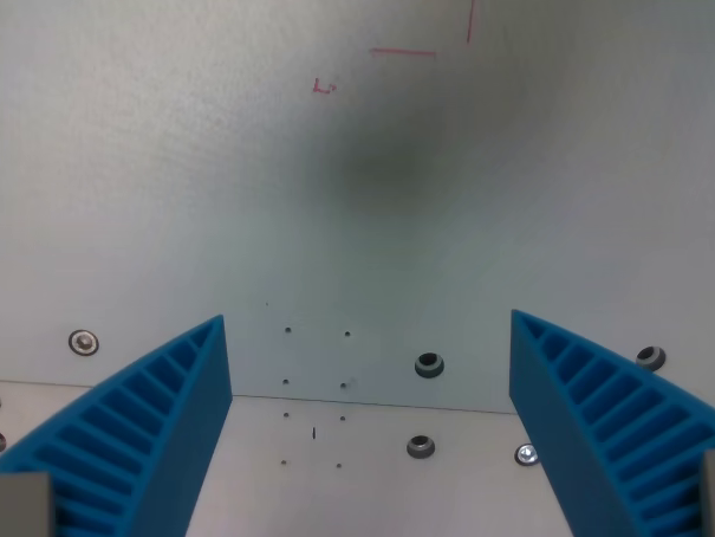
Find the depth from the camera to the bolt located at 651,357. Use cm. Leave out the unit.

34.8

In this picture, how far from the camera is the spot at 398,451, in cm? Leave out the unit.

36.7

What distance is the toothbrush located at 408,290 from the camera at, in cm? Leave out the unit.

no toothbrush visible

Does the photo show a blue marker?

no

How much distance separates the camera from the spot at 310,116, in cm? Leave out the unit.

30.0

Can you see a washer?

yes

